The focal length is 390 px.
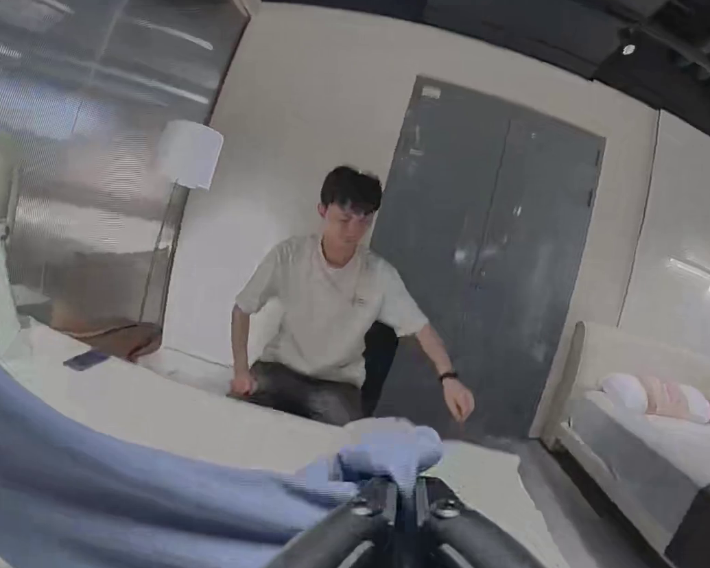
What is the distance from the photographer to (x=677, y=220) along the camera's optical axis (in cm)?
225.6

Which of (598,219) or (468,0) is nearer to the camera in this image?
(468,0)

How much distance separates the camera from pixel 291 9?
2.52 m

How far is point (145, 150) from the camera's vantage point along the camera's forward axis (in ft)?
6.73

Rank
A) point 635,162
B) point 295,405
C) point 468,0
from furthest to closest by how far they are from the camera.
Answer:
point 635,162
point 468,0
point 295,405

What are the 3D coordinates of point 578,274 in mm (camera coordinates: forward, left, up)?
(2401, -1539, 85)

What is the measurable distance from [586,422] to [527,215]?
141.4 cm

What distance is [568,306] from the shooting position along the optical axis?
7.955 ft

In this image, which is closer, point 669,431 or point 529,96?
point 669,431

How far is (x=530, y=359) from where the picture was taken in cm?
247.7

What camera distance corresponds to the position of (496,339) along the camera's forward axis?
249.1 cm

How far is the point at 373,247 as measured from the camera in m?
2.52

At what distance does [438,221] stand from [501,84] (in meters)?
1.11

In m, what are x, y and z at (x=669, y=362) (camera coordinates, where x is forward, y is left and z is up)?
(2.113, -2.215, -0.531)

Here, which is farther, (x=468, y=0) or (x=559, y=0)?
(x=468, y=0)

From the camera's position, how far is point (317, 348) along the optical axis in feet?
4.27

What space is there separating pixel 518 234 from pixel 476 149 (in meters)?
0.65

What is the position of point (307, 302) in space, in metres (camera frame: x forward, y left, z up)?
(1.295, 0.158, -0.059)

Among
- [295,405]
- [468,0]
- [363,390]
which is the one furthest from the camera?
[468,0]

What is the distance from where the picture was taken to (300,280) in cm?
130.0

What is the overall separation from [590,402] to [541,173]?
5.101 ft

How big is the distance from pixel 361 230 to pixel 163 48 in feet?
5.84

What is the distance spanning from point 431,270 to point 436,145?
844mm
